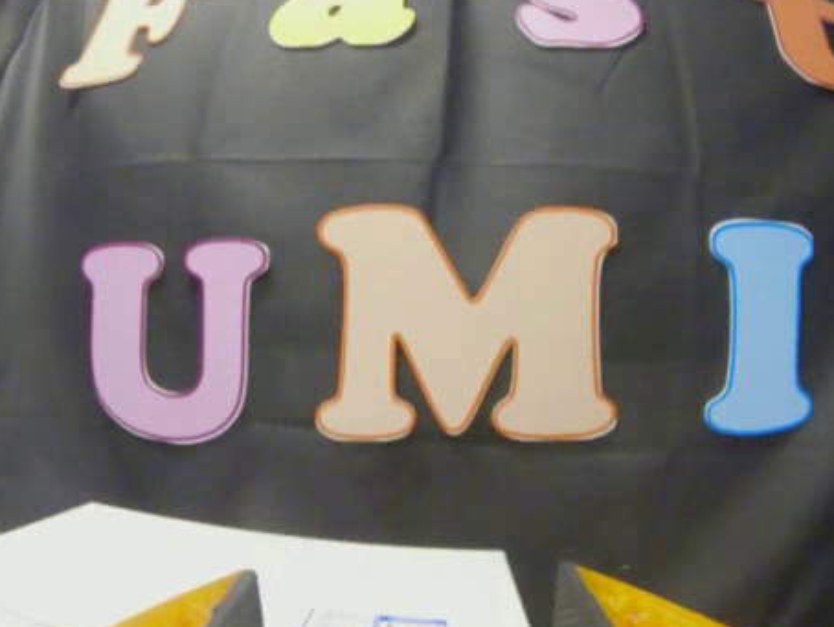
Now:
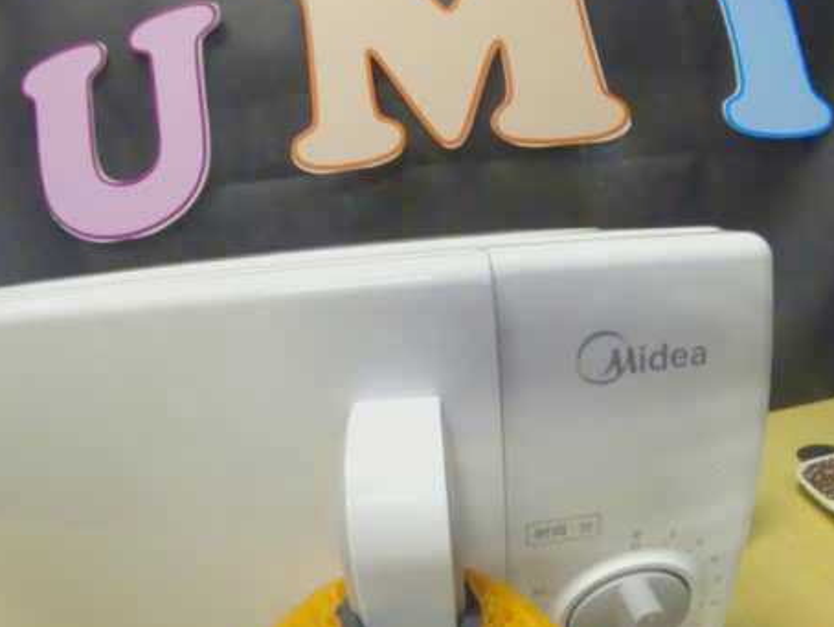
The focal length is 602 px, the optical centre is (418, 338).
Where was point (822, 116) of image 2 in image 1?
[799, 410]
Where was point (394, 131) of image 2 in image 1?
[405, 413]
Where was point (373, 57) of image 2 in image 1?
[398, 341]
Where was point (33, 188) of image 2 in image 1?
[84, 370]
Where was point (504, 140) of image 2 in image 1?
[500, 433]
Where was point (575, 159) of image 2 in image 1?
[561, 450]
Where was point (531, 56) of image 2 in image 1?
[539, 355]
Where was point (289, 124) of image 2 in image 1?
[317, 386]
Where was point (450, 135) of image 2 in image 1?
[454, 423]
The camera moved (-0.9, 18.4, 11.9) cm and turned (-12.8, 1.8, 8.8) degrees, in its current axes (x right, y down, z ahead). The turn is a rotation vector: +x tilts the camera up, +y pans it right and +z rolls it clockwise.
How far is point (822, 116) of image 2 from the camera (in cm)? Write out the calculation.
Same point in image 1: (799, 410)
Lens distortion: too large to triangulate
Estimated depth ≈ 56.8 cm
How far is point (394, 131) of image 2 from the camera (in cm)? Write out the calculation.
Same point in image 1: (405, 413)
Lens distortion: too large to triangulate
Estimated depth ≈ 59.7 cm
